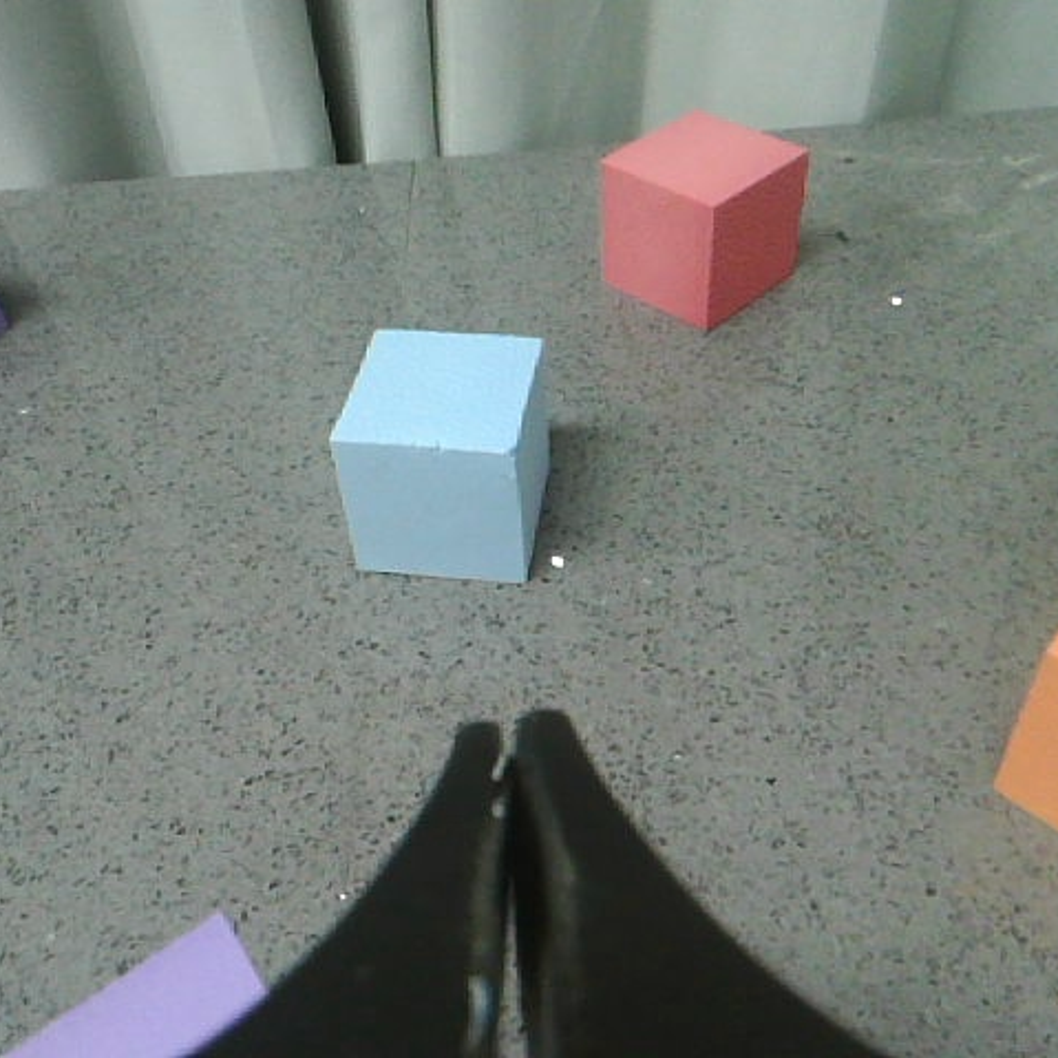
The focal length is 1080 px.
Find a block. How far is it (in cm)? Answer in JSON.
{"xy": [701, 197], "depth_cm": 42.6}
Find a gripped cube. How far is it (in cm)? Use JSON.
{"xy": [440, 451], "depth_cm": 33.1}
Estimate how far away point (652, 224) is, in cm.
45.0
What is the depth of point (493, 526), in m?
0.351
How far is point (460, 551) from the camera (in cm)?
36.2
